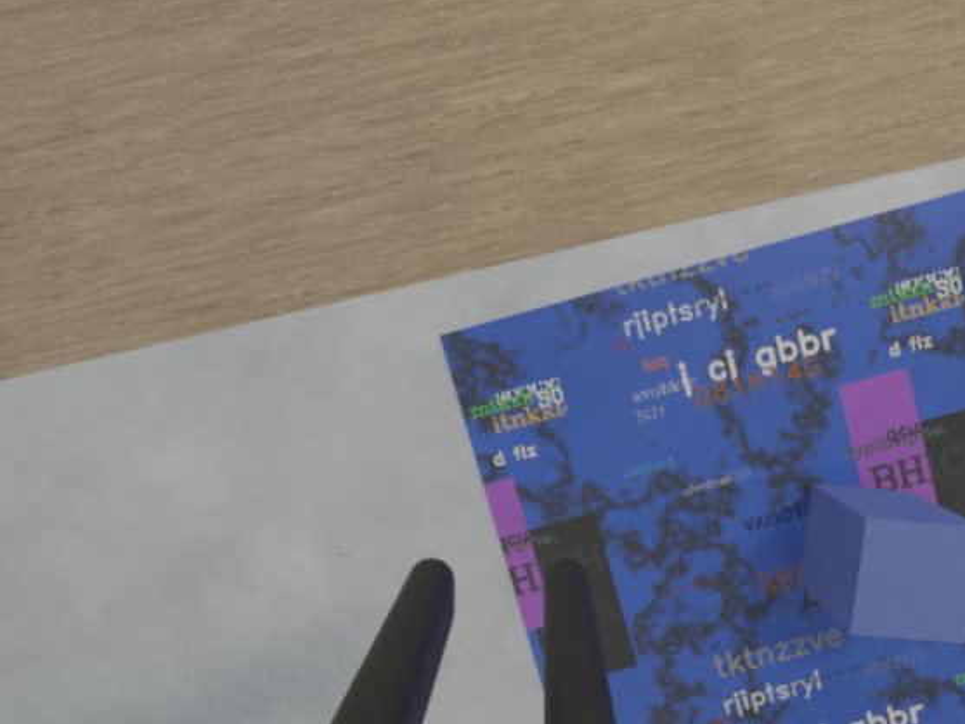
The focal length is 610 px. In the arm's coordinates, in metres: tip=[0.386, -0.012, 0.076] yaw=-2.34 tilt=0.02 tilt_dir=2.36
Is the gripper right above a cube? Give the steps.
Cube: at (891, 563)
Going straight down, the gripper lands at: (516, 473)
Gap right in the picture ≈ 0.148 m
Gap up in the picture ≈ -0.022 m
Picture right, in the arm's axes = (cos(yaw), sin(yaw)) = (cos(-2.34), sin(-2.34)) = (-0.696, -0.718)
Picture up, in the arm's axes = (-sin(yaw), cos(yaw)) = (0.718, -0.696)
Move = gap right × picture right + gap up × picture up = 0.148 × (-0.696, -0.718) + (-0.022) × (0.718, -0.696) = (-0.119, -0.091) m
Target = tip + move = (0.386, -0.012) + (-0.119, -0.091) = (0.267, -0.103) m
Length of the move = √((-0.119)² + (-0.091)²) = 0.150 m
Lined up (within 0.02 m)? 0.150 ≥ 0.02, so no
